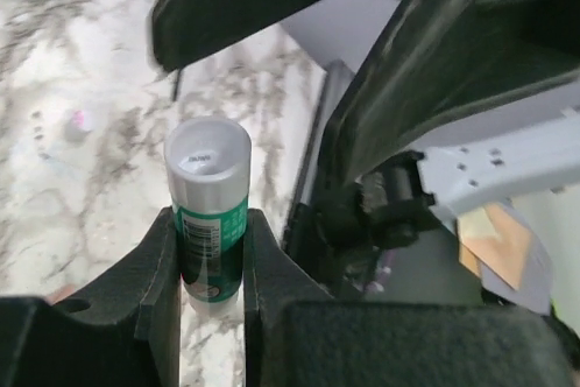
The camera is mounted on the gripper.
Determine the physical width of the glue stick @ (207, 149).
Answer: 18mm
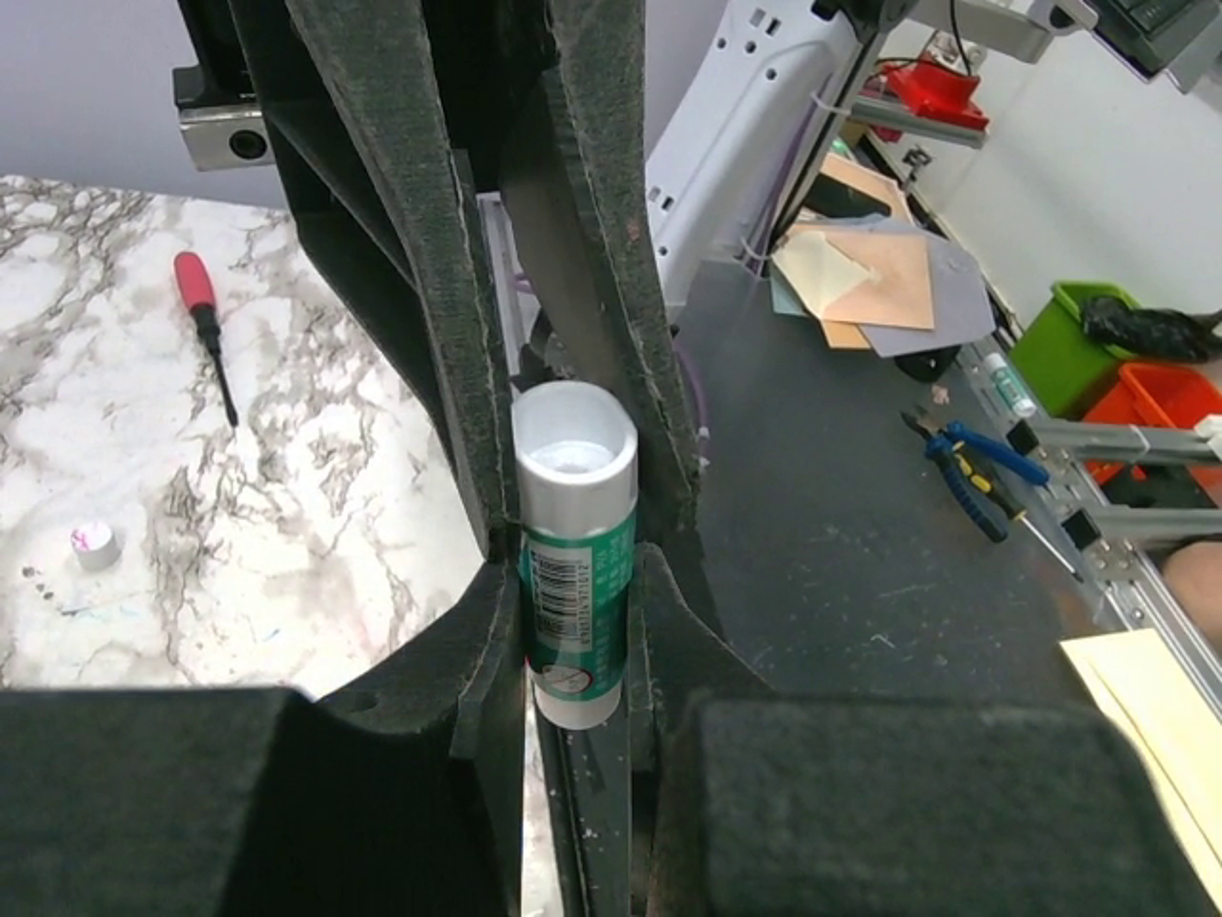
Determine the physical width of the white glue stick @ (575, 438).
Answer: 17mm
